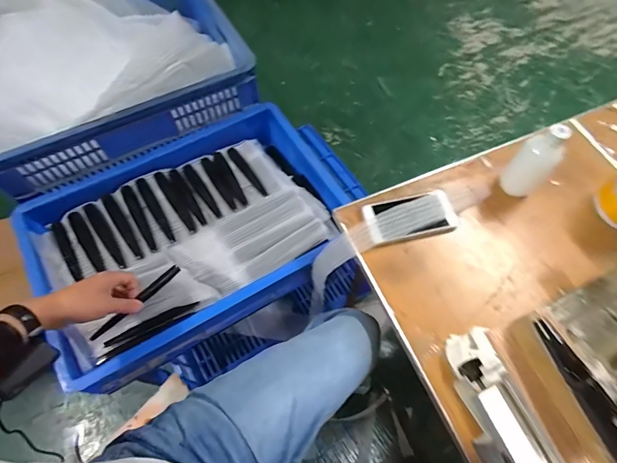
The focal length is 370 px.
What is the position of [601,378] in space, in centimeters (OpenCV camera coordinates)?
(26.2, 13.2, 31.8)

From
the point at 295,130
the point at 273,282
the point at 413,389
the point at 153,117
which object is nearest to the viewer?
the point at 273,282

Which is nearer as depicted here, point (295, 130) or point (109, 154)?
point (109, 154)

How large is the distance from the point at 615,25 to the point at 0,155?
9.119 ft

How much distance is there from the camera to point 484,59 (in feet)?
6.083

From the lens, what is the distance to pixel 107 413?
43.55 inches

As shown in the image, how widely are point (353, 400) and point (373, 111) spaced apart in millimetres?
1221

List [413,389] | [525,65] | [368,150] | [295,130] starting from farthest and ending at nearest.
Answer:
[525,65], [368,150], [413,389], [295,130]

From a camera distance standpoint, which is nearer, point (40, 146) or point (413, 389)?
point (40, 146)

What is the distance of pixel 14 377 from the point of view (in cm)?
45.1

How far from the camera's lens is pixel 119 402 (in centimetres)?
112.5

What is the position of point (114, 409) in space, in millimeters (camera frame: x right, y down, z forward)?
(-577, 530, 1113)

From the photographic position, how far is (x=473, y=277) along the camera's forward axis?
0.596m

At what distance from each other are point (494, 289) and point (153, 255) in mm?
629

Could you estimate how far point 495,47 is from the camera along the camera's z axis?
6.290 ft

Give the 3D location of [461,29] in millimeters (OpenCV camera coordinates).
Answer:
(827, -1090, 2001)

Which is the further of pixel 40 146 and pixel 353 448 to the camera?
pixel 353 448

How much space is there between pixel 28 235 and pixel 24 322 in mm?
315

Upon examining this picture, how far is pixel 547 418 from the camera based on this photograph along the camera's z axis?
30.0 centimetres

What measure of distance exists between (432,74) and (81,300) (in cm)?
175.9

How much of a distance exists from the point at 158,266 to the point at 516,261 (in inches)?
25.73

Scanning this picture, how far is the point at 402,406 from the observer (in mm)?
1099

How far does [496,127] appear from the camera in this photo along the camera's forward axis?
5.318 feet
